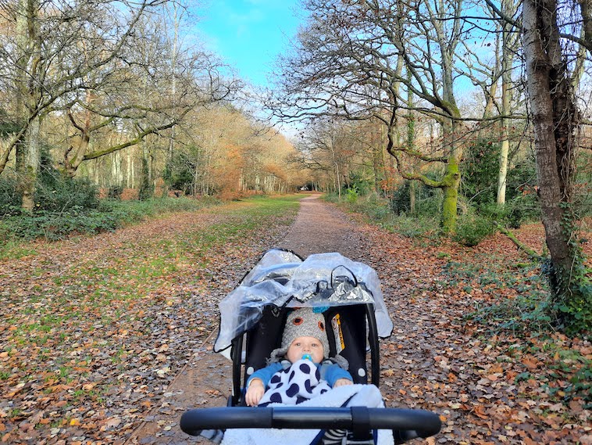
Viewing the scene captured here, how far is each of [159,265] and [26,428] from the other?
690 cm

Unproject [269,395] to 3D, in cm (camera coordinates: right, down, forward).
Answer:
(-18, 118, 262)

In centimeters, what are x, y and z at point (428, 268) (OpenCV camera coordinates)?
(335, 116, 965)

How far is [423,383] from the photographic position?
440cm

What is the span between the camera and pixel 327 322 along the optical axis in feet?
10.8

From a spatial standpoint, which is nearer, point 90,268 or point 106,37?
point 90,268

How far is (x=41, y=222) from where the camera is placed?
13289 millimetres

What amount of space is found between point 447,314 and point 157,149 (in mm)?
25831

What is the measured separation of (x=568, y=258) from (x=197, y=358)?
5072 millimetres

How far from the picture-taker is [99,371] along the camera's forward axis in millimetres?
4980

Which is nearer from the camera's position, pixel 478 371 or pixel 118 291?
pixel 478 371

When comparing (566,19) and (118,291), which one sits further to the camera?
(118,291)

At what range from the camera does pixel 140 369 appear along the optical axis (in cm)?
501

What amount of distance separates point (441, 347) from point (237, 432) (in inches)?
152

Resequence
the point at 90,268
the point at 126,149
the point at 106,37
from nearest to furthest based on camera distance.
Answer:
1. the point at 90,268
2. the point at 106,37
3. the point at 126,149

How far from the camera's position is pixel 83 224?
1474cm

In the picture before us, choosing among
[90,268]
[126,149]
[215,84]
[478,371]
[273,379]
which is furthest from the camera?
[126,149]

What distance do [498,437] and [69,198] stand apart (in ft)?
54.0

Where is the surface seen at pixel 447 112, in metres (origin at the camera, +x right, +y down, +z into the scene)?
(4.59, -3.35, 11.60)

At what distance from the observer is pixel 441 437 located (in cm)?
347

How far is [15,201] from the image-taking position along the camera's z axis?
1375 cm

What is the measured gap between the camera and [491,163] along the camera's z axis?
16.5 m

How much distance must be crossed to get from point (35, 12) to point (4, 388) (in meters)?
12.0
